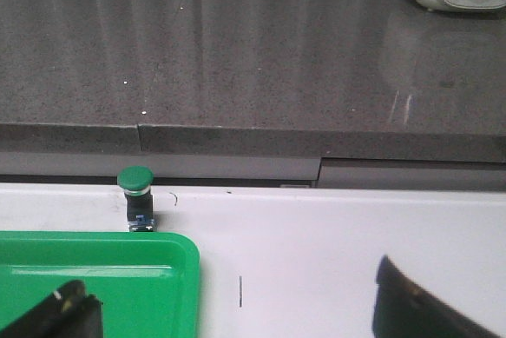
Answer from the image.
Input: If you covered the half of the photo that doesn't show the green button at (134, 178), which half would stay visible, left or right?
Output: left
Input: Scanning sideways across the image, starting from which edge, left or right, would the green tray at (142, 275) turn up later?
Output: right
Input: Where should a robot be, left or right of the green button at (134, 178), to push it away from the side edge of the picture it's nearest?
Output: left
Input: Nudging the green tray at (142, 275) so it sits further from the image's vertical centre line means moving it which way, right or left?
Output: left
